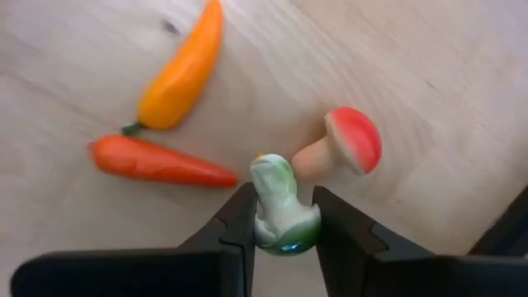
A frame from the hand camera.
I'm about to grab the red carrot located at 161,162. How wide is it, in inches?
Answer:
0.5 inches
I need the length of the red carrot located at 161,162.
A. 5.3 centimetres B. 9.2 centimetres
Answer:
A. 5.3 centimetres
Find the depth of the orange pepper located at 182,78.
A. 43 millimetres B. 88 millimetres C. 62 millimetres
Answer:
B. 88 millimetres
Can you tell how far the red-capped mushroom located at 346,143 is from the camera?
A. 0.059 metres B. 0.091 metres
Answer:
B. 0.091 metres
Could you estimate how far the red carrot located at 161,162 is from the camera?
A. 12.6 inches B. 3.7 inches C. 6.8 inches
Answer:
B. 3.7 inches
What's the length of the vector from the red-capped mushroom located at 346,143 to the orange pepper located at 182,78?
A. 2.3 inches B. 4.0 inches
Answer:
A. 2.3 inches
